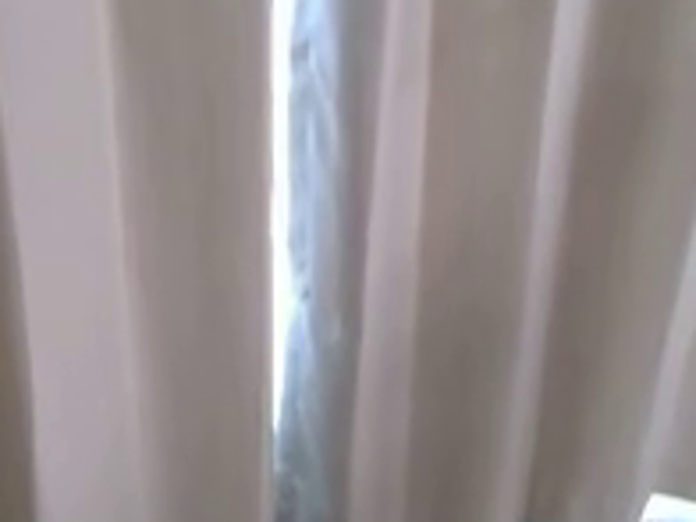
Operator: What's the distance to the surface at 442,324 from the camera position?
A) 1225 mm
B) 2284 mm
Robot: A) 1225 mm
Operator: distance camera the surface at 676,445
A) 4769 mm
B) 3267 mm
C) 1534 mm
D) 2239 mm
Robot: C) 1534 mm
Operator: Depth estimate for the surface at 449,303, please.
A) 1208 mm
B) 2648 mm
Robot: A) 1208 mm
